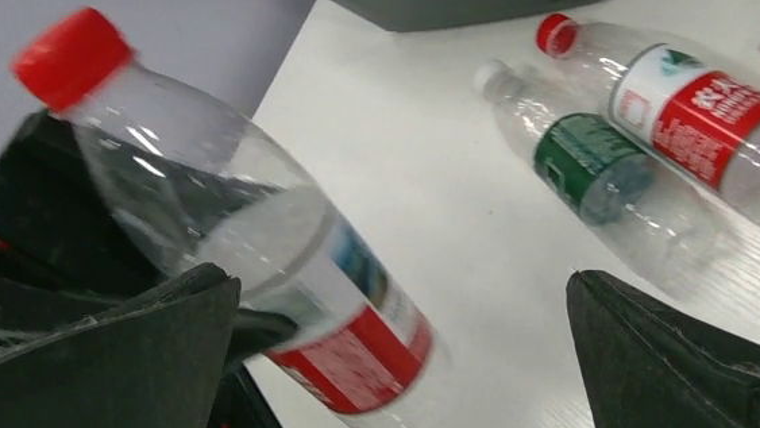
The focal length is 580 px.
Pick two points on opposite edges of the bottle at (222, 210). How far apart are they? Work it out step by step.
Real span ≈ 20.9 cm
Opposite edges: (34, 41), (438, 405)
Span in the image = √((438 - 34)² + (405 - 41)²) = 544 px
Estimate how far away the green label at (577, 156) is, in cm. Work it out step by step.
Real span ≈ 5.4 cm
Opposite edges: (550, 182), (609, 127)
Span in the image = √((609 - 550)² + (182 - 127)²) = 81 px
Distance from the camera = focal length · real span / span in the image = 580 · 5.4 / 81 = 38.7 cm
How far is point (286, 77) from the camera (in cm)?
75.8
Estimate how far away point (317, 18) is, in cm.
74.6
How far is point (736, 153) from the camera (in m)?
0.325
